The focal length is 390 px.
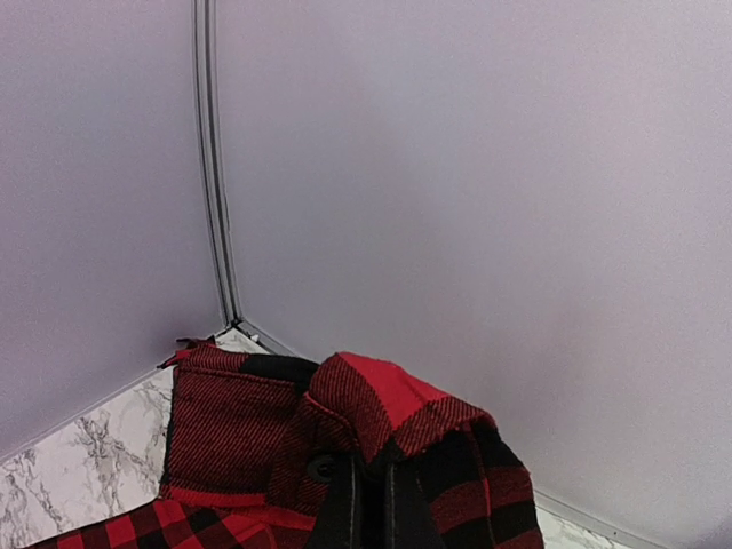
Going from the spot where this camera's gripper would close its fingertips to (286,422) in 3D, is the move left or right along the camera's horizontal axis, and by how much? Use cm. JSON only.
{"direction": "left", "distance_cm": 2.0}

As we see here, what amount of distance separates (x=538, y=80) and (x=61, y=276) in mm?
680

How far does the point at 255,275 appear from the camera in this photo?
0.711m

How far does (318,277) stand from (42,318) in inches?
18.05

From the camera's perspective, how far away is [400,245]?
47.0cm

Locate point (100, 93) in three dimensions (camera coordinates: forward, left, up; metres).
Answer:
(0.460, 0.382, 0.265)

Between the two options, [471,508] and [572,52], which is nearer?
[471,508]

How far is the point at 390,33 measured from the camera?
0.369 m

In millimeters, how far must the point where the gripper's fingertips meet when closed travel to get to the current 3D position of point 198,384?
49

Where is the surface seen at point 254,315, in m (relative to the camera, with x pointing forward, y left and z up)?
(0.768, 0.204, -0.087)

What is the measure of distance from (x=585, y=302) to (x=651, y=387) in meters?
0.121

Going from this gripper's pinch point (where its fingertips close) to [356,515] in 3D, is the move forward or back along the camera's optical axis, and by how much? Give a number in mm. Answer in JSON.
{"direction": "back", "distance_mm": 26}

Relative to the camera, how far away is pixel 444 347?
481 millimetres

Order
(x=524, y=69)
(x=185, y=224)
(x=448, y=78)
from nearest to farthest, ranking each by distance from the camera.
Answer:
1. (x=524, y=69)
2. (x=448, y=78)
3. (x=185, y=224)

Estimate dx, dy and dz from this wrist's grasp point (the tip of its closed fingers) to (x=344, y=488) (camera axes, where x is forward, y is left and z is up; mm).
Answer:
(-19, 4, 6)

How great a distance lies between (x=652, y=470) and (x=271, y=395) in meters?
0.482

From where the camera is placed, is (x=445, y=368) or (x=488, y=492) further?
(x=445, y=368)

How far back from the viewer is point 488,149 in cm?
35.6

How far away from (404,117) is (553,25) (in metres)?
0.186

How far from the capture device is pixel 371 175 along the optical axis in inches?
18.16

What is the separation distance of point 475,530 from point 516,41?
14.28 inches

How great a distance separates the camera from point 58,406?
1.732ft

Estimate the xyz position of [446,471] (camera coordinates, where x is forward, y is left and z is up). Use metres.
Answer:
(0.086, -0.022, -0.049)

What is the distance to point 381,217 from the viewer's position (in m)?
0.474

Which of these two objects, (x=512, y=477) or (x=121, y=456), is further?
(x=121, y=456)

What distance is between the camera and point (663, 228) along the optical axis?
0.269 metres

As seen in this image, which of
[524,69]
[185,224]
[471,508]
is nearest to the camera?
[471,508]
